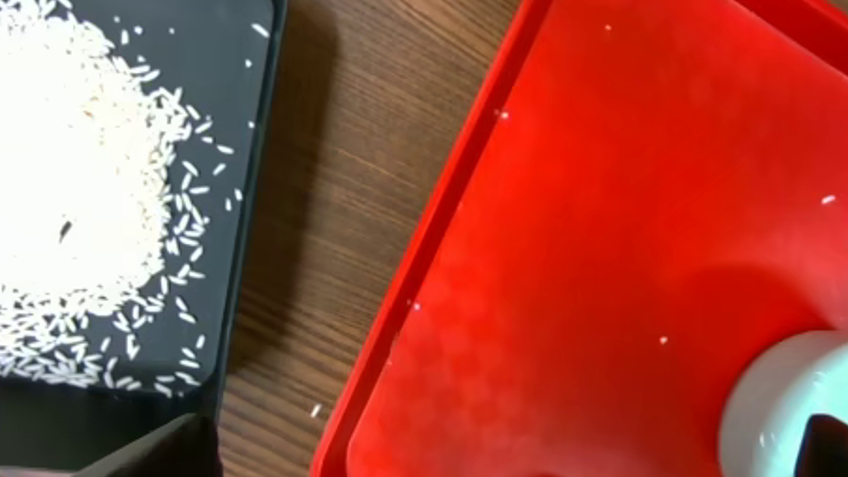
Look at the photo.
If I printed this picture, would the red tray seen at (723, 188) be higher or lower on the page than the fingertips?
Higher.
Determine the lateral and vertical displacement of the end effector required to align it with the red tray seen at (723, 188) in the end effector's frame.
95 mm to the right and 31 mm down.
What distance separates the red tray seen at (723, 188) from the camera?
274 mm.
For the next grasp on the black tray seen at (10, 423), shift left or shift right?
Left.
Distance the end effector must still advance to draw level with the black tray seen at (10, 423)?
87 mm.
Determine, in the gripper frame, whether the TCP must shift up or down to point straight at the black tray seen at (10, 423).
Down.
